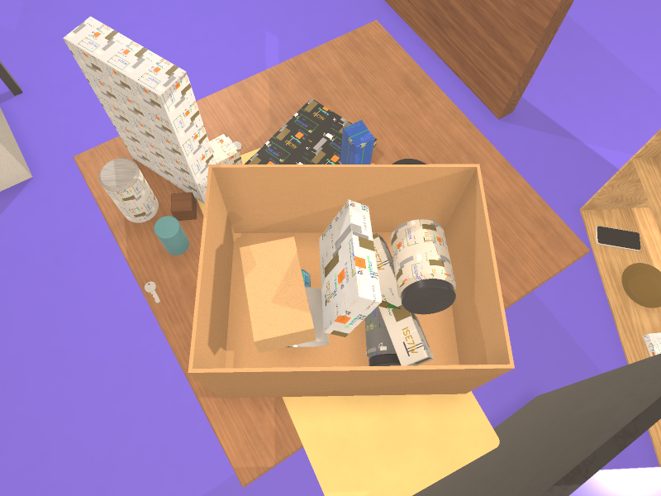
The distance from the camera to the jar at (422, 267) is 69.2 cm.
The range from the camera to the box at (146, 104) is 72.1 cm.
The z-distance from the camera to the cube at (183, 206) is 89.6 cm.
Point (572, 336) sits 150.1 cm from the camera.
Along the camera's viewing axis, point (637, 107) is 188.4 cm out.
